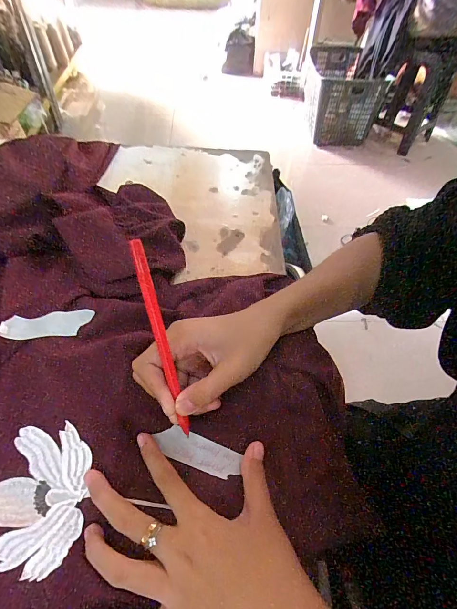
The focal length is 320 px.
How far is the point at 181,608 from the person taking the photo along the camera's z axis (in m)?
0.150

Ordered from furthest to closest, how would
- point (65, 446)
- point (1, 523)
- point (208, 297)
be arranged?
point (208, 297), point (65, 446), point (1, 523)

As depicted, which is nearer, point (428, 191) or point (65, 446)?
point (65, 446)

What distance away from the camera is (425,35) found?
1.992 metres

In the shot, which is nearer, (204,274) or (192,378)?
(192,378)

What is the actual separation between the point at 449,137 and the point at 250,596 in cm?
289.1

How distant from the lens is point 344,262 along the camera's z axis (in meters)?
0.327

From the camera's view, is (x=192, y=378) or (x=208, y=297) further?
(x=208, y=297)

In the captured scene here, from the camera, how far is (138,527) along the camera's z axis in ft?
0.575

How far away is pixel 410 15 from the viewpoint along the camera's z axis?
1.923 meters

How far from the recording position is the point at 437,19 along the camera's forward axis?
195.8cm

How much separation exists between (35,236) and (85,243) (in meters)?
0.052

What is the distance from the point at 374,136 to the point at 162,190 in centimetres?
228.0

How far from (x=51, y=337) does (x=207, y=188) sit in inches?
11.50

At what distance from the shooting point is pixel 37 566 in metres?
0.164

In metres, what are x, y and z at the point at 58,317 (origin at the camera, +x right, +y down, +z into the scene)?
(-0.144, 0.014, 0.276)

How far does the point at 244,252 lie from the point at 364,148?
7.540 ft

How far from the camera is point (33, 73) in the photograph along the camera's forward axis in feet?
6.993

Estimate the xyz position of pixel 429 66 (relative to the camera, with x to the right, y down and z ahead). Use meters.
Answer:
(1.182, -1.354, 2.220)

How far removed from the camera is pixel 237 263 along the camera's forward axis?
1.228 feet

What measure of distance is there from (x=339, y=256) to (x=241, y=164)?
244 mm

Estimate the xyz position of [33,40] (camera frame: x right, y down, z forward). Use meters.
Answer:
(-1.015, -1.321, 1.974)

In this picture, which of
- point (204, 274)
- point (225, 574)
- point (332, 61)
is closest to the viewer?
point (225, 574)
